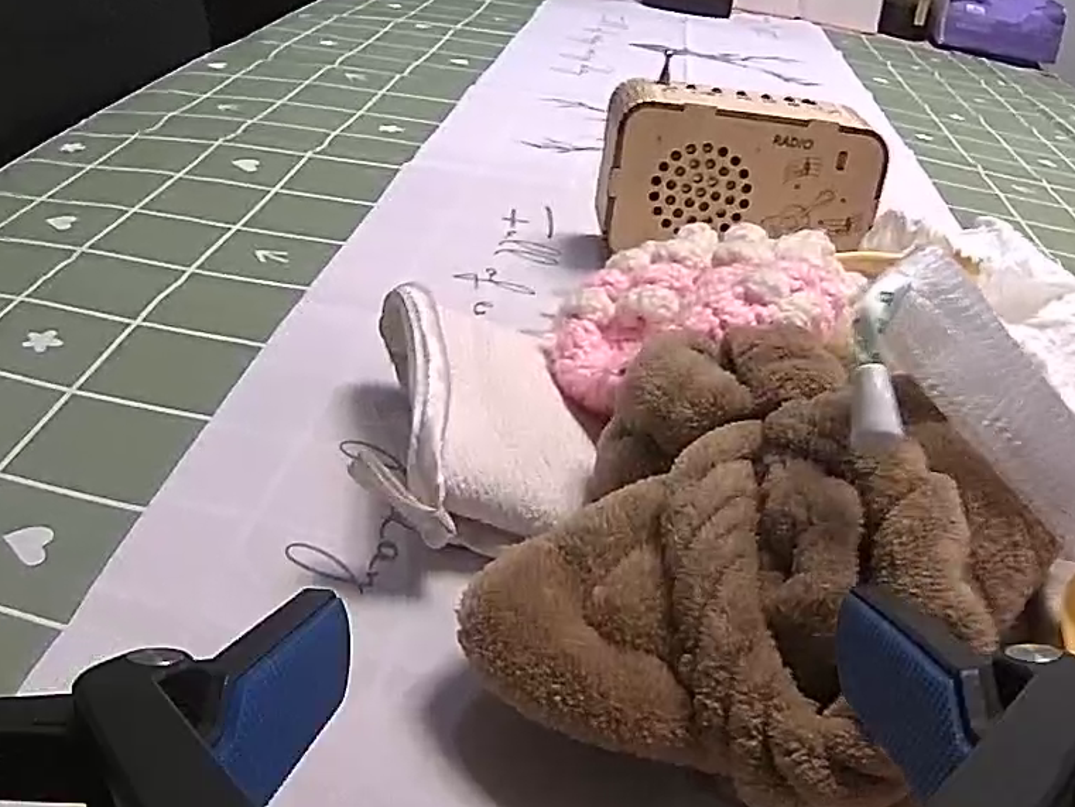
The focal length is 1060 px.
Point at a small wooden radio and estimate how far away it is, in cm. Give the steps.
Pixel: (684, 153)
Endpoints: (602, 164), (886, 164)
Span in the image = 886 - 602 = 284 px
Actual span: about 11.8 cm
Depth = focal length * actual span / span in the image = 1060 * 11.8 / 284 = 44.0 cm
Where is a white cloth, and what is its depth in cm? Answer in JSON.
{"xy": [496, 447], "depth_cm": 26.6}
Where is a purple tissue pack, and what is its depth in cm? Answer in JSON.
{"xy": [998, 20], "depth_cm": 111.4}
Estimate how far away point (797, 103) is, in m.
0.435
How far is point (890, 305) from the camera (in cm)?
20.9
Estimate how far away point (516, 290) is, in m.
0.407
